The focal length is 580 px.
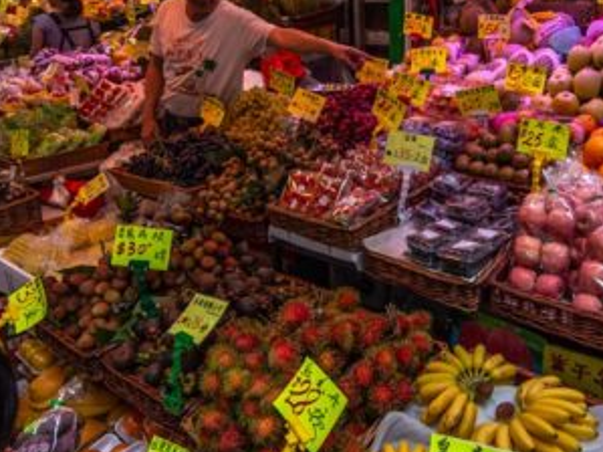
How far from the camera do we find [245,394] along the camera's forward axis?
1702 mm

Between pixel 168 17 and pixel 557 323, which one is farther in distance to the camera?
pixel 168 17

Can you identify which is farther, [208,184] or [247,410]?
[208,184]

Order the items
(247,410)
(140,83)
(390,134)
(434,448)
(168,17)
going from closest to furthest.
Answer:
1. (434,448)
2. (247,410)
3. (390,134)
4. (168,17)
5. (140,83)

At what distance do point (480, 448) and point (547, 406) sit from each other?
37cm

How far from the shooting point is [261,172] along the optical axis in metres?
2.77

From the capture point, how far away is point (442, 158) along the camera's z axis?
2.72 meters

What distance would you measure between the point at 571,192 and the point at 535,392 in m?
0.91

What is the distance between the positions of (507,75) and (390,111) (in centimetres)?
64

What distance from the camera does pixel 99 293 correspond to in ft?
7.59

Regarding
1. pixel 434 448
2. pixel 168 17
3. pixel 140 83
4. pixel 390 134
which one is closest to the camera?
pixel 434 448

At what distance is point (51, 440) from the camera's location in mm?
2121

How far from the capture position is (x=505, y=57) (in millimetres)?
3513

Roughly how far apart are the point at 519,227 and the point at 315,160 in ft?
3.27

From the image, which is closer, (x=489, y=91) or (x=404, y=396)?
(x=404, y=396)

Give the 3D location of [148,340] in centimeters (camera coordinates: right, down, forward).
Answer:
(-56, 41, 210)

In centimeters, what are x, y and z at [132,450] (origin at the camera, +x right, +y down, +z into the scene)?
(-64, 84, 221)

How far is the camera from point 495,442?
4.97 feet

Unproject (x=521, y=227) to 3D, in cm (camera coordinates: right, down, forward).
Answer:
(80, 0, 216)

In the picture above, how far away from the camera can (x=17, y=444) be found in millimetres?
2232

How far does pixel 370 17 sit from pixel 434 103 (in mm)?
6628

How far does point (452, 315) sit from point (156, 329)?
1.23m

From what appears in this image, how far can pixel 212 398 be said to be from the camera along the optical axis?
181 centimetres
